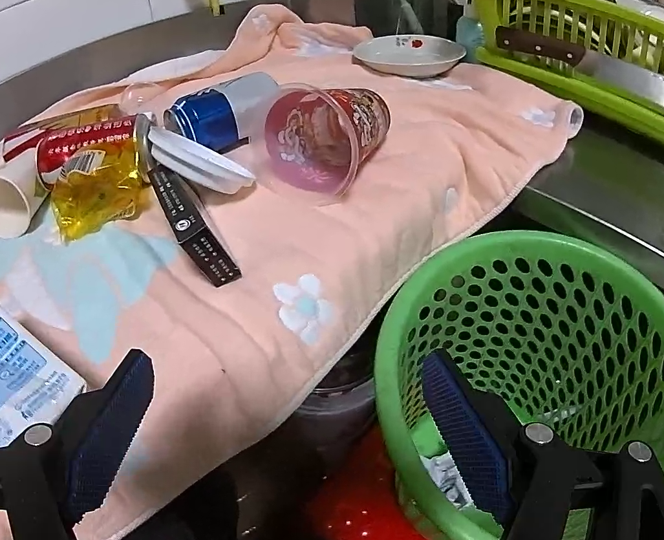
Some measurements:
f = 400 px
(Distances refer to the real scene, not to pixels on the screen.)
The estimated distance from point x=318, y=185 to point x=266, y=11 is 53.9 cm.
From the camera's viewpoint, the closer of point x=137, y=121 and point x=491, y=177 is point x=137, y=121.
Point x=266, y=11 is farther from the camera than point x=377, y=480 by 22.4 cm.
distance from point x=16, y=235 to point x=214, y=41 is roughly 51.5 cm
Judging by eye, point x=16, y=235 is 28.2 cm from the camera.
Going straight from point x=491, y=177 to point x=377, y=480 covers 34.2 cm.
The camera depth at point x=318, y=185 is 31.2 cm.
